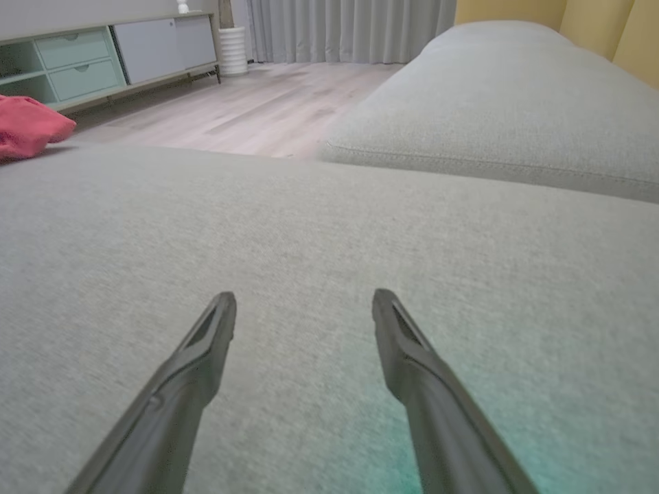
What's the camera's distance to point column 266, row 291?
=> Roughly 15.4 cm.
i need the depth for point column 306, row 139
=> Roughly 156.2 cm.
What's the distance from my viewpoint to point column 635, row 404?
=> Roughly 11.2 cm.
